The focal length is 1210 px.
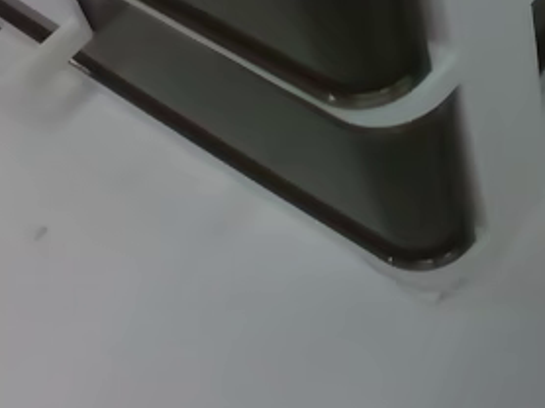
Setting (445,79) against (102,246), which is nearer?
(445,79)

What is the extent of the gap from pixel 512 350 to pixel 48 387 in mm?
138

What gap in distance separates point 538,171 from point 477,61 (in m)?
0.08

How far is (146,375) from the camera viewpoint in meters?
0.37

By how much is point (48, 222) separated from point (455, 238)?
5.45 inches

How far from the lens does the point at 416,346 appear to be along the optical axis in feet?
1.17

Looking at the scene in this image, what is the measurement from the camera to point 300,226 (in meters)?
0.38

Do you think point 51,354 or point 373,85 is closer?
point 373,85

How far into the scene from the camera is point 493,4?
0.27 metres

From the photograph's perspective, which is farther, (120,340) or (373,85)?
(120,340)

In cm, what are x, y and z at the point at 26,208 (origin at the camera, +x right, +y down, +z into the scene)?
(-8.2, 0.2, 40.5)

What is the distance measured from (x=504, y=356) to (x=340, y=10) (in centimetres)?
14.4

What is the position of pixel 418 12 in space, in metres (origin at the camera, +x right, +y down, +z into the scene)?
(0.030, -0.039, 0.249)

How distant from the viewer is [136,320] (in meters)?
0.38

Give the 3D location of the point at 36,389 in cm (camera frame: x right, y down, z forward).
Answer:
(-7.2, 5.6, 37.6)

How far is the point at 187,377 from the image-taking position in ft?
1.20

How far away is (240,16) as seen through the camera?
0.27 meters

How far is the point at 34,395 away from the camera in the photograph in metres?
0.38

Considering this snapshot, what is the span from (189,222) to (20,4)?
0.10 meters

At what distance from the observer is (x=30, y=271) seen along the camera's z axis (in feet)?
1.29

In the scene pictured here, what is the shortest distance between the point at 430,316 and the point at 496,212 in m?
0.04
